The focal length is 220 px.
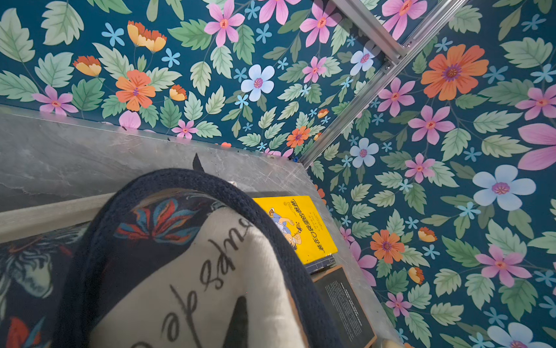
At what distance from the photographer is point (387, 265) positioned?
63.7 cm

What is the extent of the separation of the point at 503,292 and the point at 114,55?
85.4cm

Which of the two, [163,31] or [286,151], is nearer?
[163,31]

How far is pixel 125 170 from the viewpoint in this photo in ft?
1.238

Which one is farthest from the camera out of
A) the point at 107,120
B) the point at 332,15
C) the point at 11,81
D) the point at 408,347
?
the point at 408,347

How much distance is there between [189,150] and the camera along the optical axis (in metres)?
0.501

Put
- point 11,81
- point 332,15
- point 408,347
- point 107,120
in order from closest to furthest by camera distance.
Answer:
point 11,81, point 107,120, point 332,15, point 408,347

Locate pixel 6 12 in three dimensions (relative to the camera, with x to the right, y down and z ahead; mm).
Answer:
(-372, -208, 267)

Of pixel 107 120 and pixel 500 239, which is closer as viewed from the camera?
pixel 107 120

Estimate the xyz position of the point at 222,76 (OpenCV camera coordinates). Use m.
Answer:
(-0.125, -0.199, 0.476)

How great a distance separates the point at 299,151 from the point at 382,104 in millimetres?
281

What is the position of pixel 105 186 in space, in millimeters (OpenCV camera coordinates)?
(-291, 20, 338)

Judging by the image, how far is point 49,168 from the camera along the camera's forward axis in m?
0.300

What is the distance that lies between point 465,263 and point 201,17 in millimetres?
721

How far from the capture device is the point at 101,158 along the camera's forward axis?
36.2 cm

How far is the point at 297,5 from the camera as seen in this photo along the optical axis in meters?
0.442

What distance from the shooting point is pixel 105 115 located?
16.32 inches

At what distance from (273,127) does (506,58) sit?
504 millimetres

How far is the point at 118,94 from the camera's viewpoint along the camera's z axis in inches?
15.85

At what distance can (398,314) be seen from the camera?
2.007 feet

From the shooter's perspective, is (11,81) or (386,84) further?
(386,84)

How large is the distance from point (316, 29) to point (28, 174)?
57.2cm

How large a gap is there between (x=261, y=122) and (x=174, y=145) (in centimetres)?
24.4
